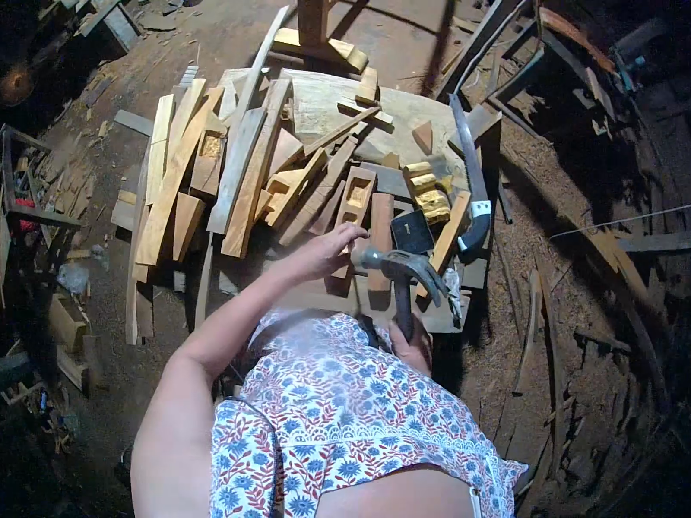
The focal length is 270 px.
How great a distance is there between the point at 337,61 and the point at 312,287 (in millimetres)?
1424

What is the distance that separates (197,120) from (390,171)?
0.532 m

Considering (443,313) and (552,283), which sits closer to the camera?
(443,313)

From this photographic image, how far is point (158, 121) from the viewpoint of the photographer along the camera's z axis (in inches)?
20.18

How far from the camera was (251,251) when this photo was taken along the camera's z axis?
57.8 centimetres

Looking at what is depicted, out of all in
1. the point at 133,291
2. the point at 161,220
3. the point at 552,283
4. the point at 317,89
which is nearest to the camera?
the point at 161,220

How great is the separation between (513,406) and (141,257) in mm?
1862

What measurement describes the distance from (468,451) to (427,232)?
513 mm

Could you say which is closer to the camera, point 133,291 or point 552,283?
point 133,291

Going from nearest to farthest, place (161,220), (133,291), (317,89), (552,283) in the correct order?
(161,220), (133,291), (317,89), (552,283)

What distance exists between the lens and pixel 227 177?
20.30 inches

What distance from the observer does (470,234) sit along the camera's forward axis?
24.59 inches

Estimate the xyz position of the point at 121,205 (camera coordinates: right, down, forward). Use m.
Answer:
(-1.250, -0.303, 1.076)

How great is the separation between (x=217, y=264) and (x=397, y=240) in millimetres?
427

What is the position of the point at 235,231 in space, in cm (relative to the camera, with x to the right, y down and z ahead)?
(-21.9, -5.5, 50.0)

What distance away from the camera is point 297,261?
38.4 centimetres

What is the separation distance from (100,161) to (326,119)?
1.679 m

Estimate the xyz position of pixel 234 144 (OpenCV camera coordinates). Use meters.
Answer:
(-0.251, -0.264, 0.531)

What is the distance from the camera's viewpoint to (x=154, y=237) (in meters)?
0.424

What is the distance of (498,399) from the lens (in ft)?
4.043

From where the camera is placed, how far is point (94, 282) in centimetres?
107.0

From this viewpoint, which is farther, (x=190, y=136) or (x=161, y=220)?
(x=190, y=136)

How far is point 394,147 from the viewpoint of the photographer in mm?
682
